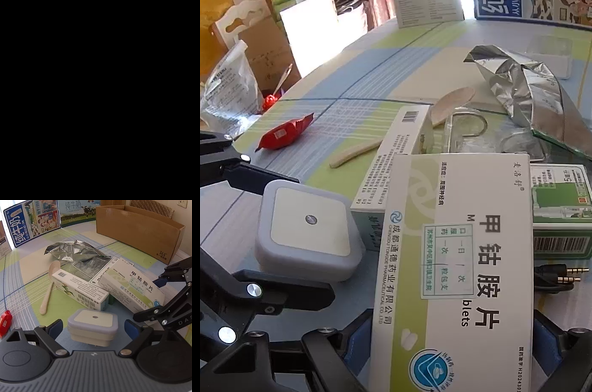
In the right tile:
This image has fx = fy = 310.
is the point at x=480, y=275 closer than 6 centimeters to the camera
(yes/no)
No.

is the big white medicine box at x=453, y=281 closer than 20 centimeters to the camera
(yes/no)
Yes.

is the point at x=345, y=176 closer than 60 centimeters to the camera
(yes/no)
Yes.

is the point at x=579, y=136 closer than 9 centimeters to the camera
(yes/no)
No.

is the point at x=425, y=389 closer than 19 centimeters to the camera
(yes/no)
Yes.

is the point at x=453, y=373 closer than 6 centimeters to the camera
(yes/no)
No.

